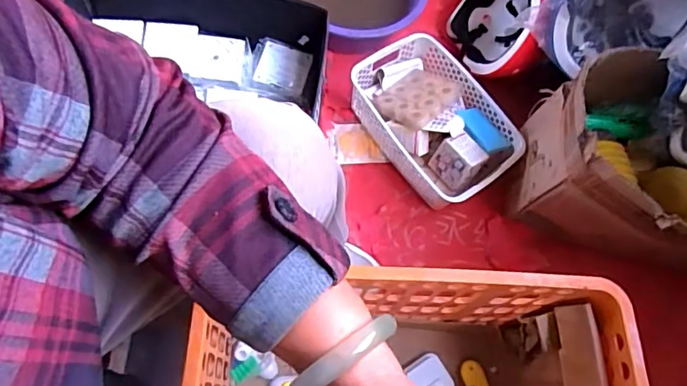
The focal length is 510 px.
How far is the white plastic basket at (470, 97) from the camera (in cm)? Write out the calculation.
Opposite edges: (374, 51), (489, 186)
Real size ≈ 31.3 cm
Size in the image = √((489 - 374)² + (186 - 51)²) = 177 px
Distance = focal length · real size / size in the image = 510 · 31.3 / 177 = 90.2 cm
